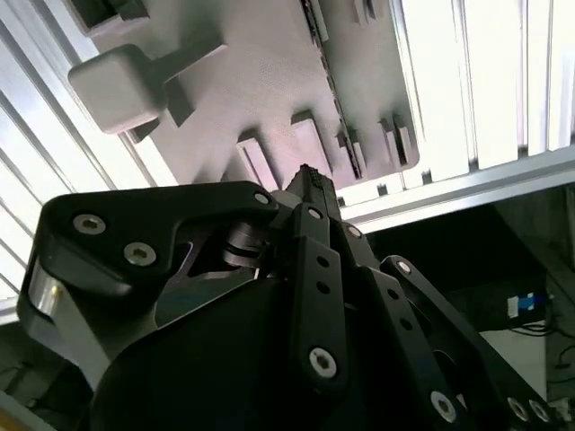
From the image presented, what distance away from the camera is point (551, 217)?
118.4cm

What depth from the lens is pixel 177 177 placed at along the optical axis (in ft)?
1.047

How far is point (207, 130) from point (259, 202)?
0.196 metres

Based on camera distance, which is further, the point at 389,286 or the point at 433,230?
the point at 433,230

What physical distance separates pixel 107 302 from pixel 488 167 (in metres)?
0.318

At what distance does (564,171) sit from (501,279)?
752 millimetres

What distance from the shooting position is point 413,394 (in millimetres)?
67

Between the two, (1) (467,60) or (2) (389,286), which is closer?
(2) (389,286)

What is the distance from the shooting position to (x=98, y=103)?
143 mm

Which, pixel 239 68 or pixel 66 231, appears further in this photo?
pixel 239 68

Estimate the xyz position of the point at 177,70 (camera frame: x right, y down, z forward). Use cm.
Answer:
(-5.2, -6.8, 17.0)

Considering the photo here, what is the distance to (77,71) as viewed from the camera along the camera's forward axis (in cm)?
13.8

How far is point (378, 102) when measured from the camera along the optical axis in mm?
273

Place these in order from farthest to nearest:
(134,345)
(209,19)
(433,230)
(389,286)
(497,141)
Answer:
(433,230) → (497,141) → (209,19) → (389,286) → (134,345)

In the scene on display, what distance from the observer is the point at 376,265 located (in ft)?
0.388

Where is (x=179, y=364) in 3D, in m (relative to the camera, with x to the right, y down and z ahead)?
(-0.018, 0.026, 0.061)

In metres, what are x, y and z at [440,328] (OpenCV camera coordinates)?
(0.046, 0.034, 0.105)

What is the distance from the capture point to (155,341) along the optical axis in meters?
0.063

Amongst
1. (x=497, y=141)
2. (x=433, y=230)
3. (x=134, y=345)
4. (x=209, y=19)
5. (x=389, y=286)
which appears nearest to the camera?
(x=134, y=345)

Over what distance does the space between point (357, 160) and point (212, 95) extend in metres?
0.122

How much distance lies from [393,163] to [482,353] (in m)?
0.200

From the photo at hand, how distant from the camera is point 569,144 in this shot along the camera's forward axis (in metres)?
0.288

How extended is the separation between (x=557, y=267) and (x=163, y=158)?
118.1cm
